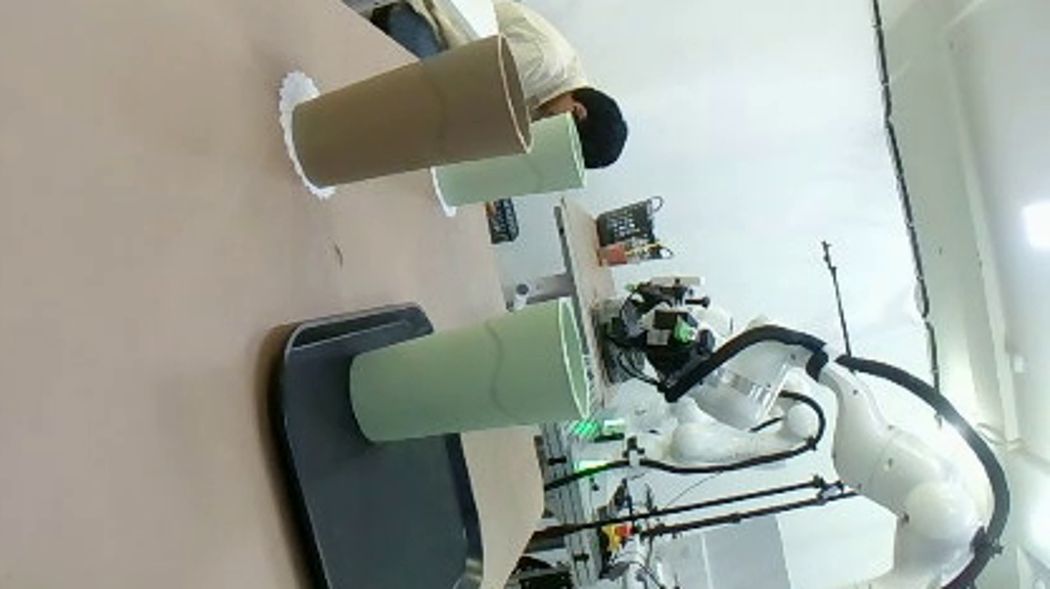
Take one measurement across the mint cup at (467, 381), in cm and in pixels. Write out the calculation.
Actual size ≈ 6.9 cm
Edge pixels: (461, 328), (474, 428)
Size in pixels = √((474 - 461)² + (428 - 328)²) = 101 px
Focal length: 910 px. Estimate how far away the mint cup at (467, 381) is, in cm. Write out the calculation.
Distance from the camera = focal length × actual size / size in pixels = 910 × 6.9 / 101 = 62.2 cm
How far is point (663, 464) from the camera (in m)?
2.532
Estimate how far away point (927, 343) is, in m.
3.831
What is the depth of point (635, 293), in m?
2.923
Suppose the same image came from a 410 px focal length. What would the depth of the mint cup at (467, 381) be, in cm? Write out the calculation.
Distance from the camera = focal length × actual size / size in pixels = 410 × 6.9 / 101 = 28.0 cm
